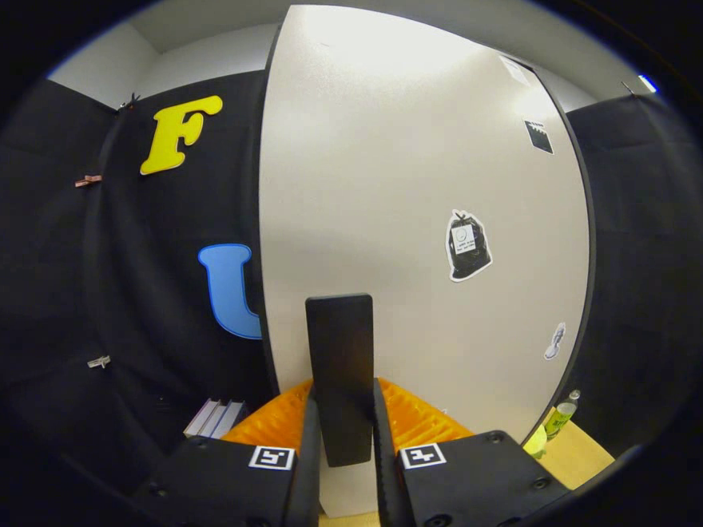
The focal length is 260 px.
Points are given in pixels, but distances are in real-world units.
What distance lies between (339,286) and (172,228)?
69.1 cm

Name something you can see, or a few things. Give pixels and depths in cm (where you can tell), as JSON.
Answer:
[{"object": "black-and-white bag-shaped sticker", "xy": [467, 245]}, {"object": "tall black rectangular bar handle", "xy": [339, 375], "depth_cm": 12.3}, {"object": "shoe cabinet door", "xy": [391, 181], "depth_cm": 16.4}]

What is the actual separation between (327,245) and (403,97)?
14.7 centimetres

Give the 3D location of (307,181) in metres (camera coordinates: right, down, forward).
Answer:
(-0.027, -0.058, 0.153)

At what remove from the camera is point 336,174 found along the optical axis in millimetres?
156

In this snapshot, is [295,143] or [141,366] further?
[141,366]

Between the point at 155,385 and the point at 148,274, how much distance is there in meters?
0.423

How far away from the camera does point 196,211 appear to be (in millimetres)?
630

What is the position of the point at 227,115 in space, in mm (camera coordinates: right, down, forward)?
(-384, -535, 625)

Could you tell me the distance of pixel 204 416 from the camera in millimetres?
363

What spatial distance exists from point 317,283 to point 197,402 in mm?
831

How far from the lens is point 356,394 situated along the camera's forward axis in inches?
4.88

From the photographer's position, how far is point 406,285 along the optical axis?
0.173 metres

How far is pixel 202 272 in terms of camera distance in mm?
641

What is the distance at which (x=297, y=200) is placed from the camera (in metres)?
0.153

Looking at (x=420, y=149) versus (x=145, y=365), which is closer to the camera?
(x=420, y=149)

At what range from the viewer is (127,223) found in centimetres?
57.3
